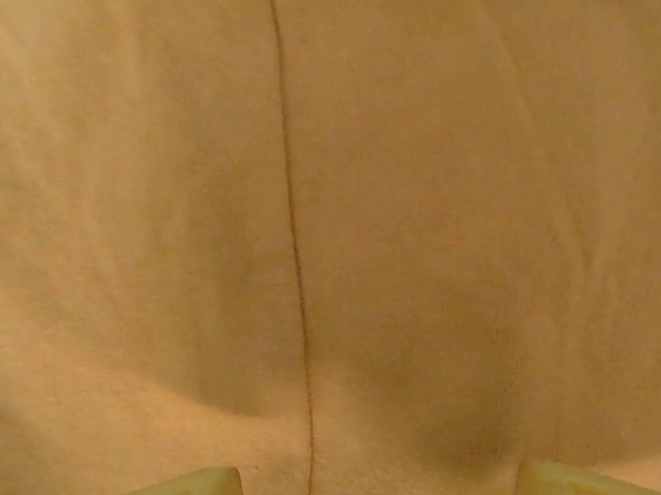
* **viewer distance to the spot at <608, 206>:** 3.8 inches.
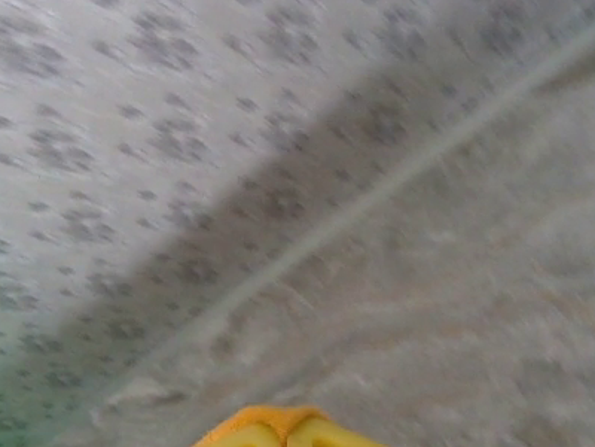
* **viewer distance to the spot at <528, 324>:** 15.7 inches.
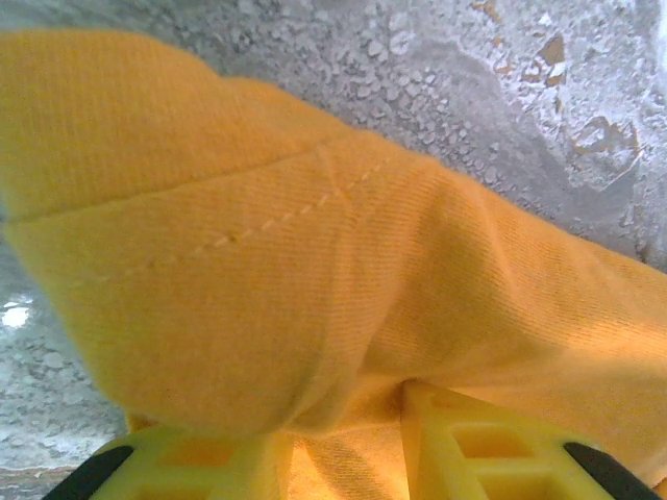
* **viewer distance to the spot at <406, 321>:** 3.0 inches.
